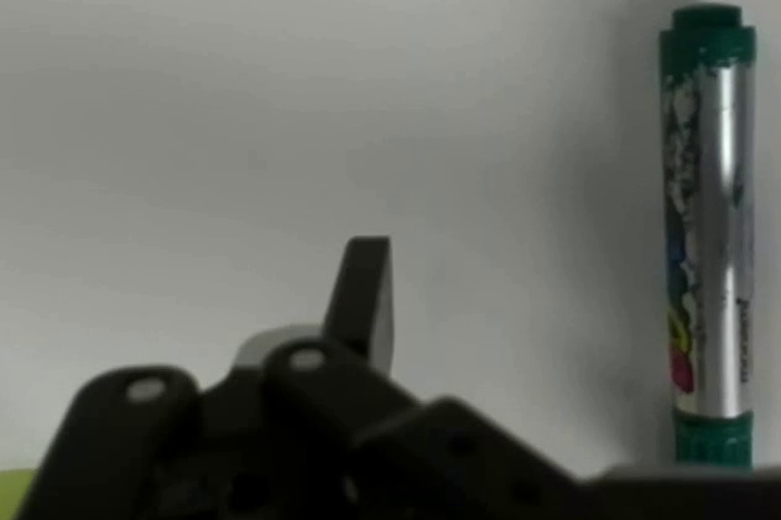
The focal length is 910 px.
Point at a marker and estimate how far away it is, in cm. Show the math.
Pixel: (712, 235)
Endpoints: (665, 235), (754, 235)
Size in the image = 754 − 665 = 89 px
Actual size ≈ 1.8 cm
Distance from the camera = focal length × actual size / size in the image = 910 × 1.8 / 89 = 18.4 cm
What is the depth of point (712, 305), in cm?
19.2
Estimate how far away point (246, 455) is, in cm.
11.2
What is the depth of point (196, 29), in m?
0.210
